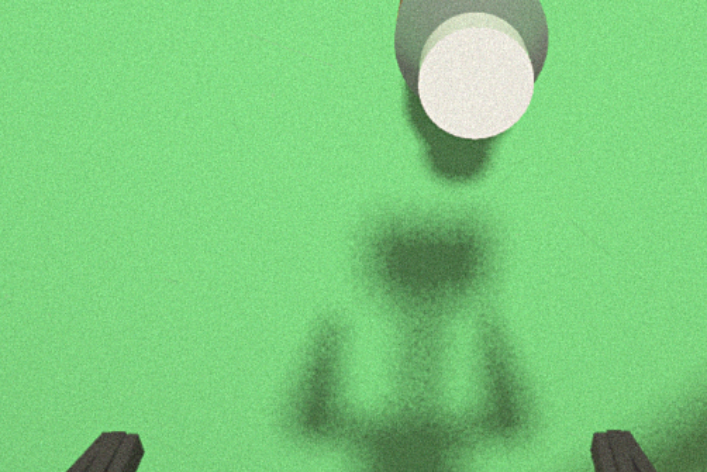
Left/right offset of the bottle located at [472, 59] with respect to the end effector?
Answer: right by 2.0 cm
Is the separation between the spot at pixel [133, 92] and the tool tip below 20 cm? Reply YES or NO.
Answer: NO
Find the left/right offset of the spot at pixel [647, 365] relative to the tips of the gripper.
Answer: right by 12.8 cm
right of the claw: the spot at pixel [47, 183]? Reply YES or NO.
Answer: NO
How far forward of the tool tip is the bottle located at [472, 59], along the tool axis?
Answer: 10.2 cm
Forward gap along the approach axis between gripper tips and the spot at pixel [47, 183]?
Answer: 21.3 cm
